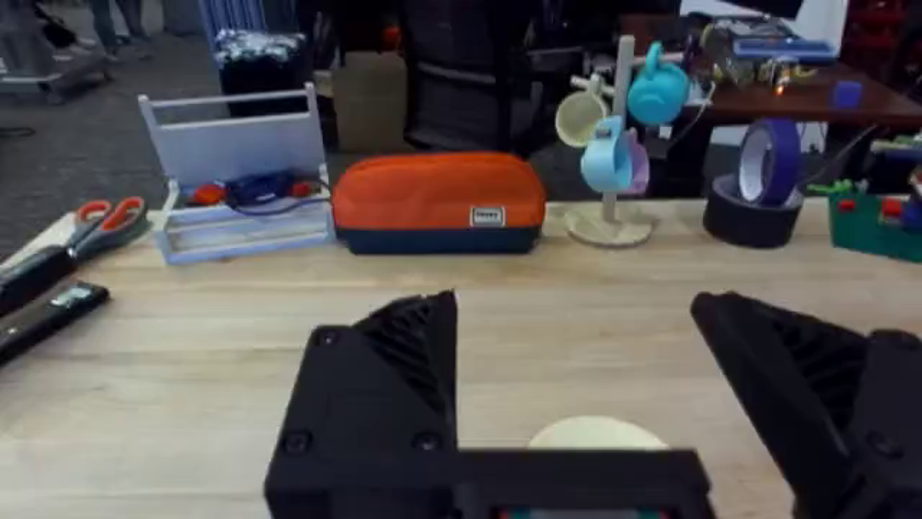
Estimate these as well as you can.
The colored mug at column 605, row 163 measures 5.1 centimetres across.
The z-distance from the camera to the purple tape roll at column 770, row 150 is 58.0 centimetres.
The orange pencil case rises 9.7 centimetres from the work surface.
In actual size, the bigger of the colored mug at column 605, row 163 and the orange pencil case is the orange pencil case.
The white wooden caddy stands 11.4 centimetres high.
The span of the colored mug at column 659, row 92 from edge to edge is 5.3 centimetres.
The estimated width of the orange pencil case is 10.5 centimetres.
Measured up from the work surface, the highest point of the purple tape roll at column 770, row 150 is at 12.6 centimetres.
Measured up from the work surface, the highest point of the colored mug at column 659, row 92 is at 19.8 centimetres.
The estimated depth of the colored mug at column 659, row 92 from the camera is 51.0 centimetres.
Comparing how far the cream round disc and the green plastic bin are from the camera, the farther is the green plastic bin.
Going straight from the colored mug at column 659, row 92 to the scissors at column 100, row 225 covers 62.0 centimetres.
